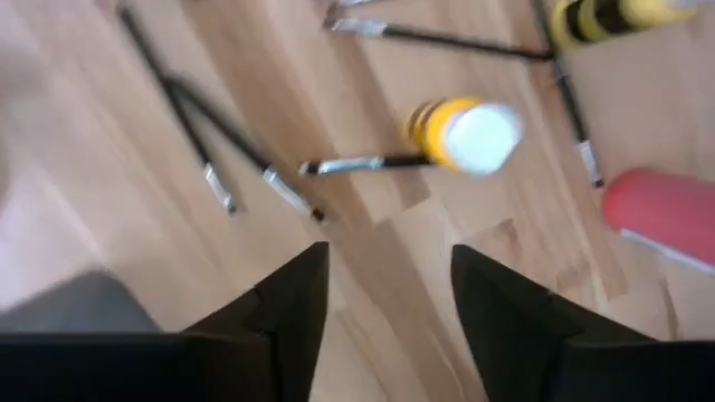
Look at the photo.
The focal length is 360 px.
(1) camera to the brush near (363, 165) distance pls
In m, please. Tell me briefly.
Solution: The range from the camera to the brush near (363, 165) is 0.240 m.
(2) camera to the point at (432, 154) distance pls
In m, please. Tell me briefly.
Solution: The range from the camera to the point at (432, 154) is 0.185 m.
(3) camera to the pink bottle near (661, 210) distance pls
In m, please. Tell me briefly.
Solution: The range from the camera to the pink bottle near (661, 210) is 0.209 m.
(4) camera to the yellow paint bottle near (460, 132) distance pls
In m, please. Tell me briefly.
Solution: The range from the camera to the yellow paint bottle near (460, 132) is 0.146 m.
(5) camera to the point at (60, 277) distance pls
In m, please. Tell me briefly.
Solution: The range from the camera to the point at (60, 277) is 0.256 m.
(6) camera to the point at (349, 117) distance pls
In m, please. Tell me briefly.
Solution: The range from the camera to the point at (349, 117) is 0.236 m.
